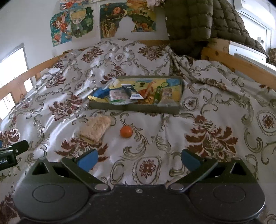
Query: Report the depth value at the shallow olive tray near (134, 109).
1: 74.4 centimetres
2: 44.4 centimetres
3: 124.8 centimetres
Result: 2
Query: Report the depth value at the dark green quilted jacket near (198, 22).
1: 12.0 centimetres
2: 54.3 centimetres
3: 25.5 centimetres
Result: 2
Query: Report the depth value at the bedspread near (215, 107).
1: 8.1 centimetres
2: 17.5 centimetres
3: 81.8 centimetres
4: 37.8 centimetres
Result: 4
Query: Report the depth value at the small orange near (126, 131).
1: 12.3 centimetres
2: 35.9 centimetres
3: 21.0 centimetres
4: 61.2 centimetres
Result: 2
Query: Report the depth value at the surface at (225, 51).
1: 49.0 centimetres
2: 24.6 centimetres
Result: 1
